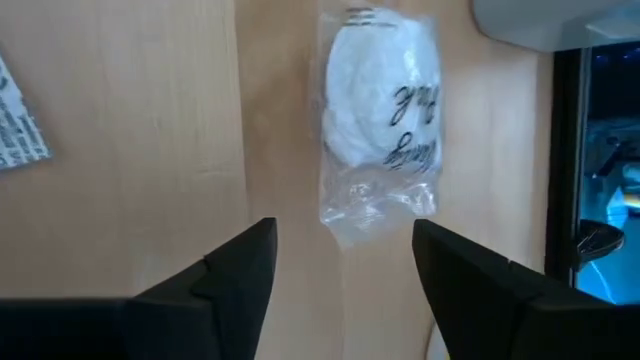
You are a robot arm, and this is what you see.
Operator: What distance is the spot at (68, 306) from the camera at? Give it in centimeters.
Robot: 3.3 cm, roughly.
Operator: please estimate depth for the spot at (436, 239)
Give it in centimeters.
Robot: Approximately 8.9 cm.
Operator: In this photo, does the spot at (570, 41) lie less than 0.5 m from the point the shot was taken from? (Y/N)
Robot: Y
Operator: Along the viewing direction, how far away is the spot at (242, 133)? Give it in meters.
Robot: 0.134 m or so.
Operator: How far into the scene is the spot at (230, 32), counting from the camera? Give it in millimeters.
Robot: I'd say 128 mm.
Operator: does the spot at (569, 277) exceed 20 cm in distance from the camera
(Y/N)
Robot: Y
